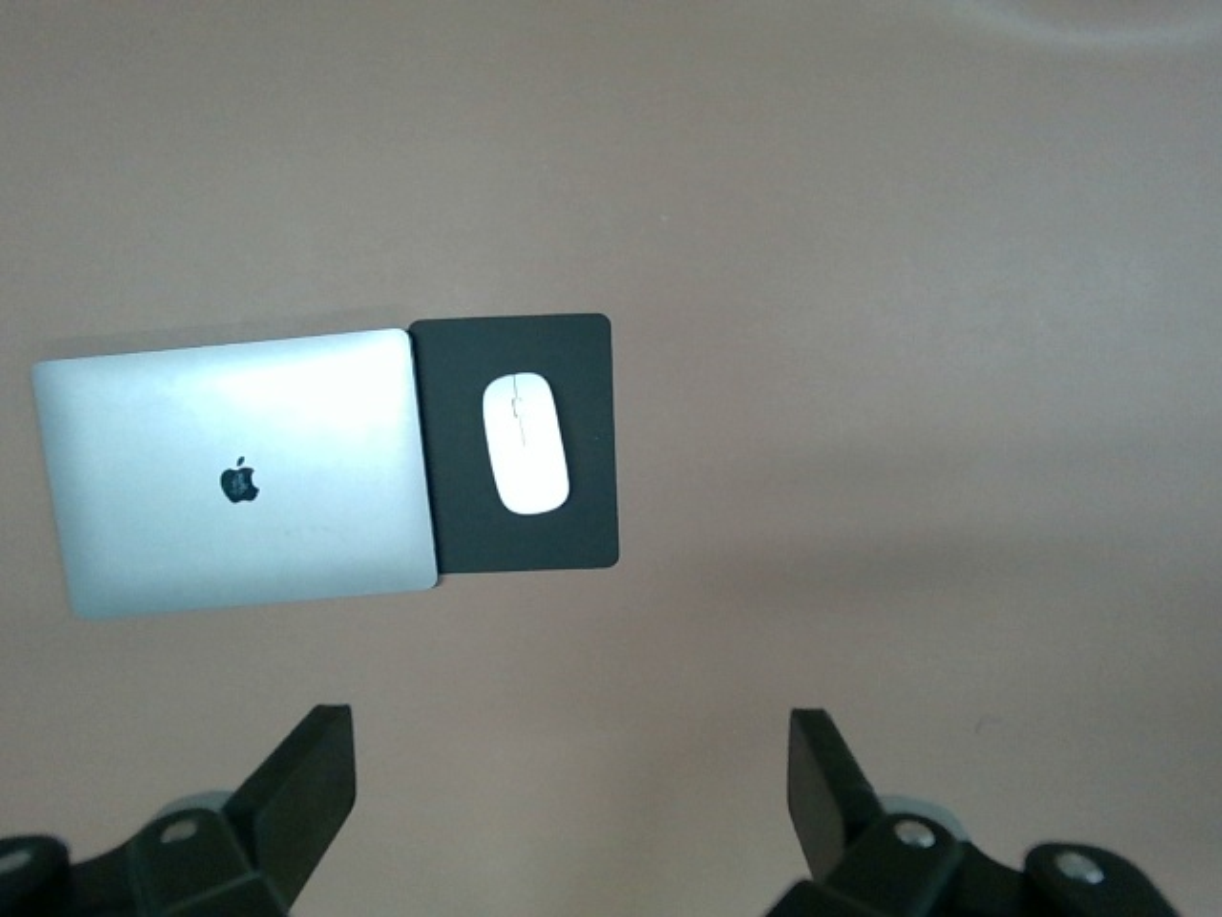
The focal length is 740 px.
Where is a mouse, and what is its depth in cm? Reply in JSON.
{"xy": [520, 405], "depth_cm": 58.8}
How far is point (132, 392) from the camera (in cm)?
58.5
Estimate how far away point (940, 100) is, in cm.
58.5
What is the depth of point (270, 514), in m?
0.60
